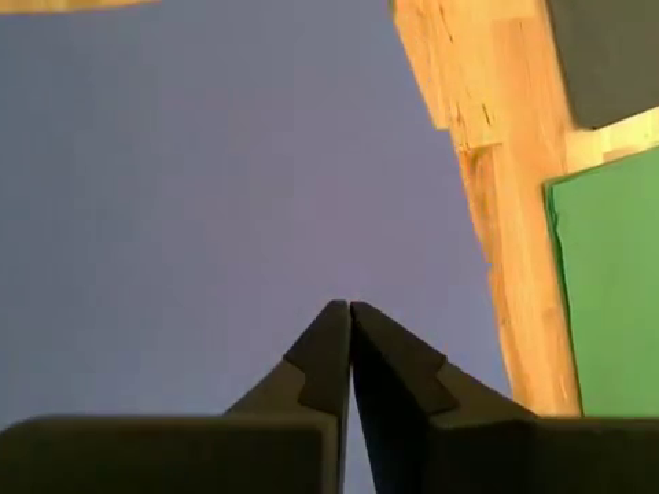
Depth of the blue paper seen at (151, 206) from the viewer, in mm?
235 mm
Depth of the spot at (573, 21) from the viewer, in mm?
333 mm
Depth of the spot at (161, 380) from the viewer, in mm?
240 mm
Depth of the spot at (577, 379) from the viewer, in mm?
350 mm
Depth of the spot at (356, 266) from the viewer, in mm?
279 mm
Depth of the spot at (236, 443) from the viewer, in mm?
33 mm
